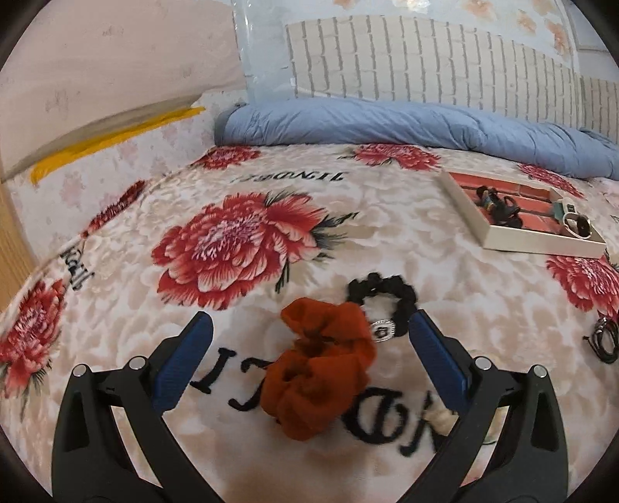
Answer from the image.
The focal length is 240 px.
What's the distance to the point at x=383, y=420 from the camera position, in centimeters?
Approx. 12.4 cm
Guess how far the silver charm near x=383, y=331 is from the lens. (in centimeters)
Approx. 17.6 cm
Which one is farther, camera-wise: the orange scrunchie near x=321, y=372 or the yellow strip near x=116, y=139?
The yellow strip
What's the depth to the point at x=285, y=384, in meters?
Approx. 0.121 m
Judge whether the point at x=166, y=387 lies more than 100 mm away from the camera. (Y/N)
N
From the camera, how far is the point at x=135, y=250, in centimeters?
Approx. 33.6 cm
